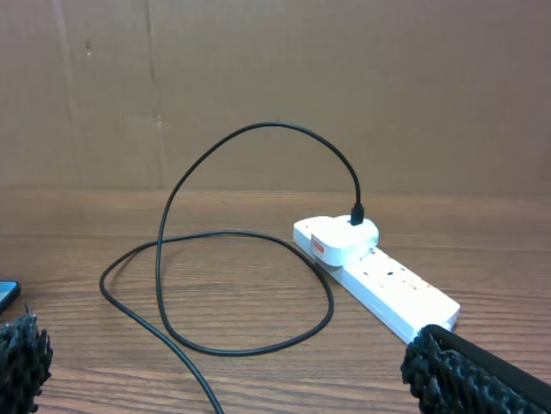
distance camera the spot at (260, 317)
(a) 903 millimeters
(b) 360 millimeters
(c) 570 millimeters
(b)
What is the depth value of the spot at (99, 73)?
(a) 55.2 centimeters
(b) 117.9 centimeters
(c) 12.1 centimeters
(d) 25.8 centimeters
(a)
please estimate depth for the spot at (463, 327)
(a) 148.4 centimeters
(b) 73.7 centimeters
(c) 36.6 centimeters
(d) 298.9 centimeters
(c)
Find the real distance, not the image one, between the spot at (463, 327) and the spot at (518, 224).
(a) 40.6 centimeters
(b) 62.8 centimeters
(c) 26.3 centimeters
(c)
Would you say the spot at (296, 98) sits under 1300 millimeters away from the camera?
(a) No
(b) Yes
(b)
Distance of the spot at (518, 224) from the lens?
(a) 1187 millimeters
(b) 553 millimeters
(b)
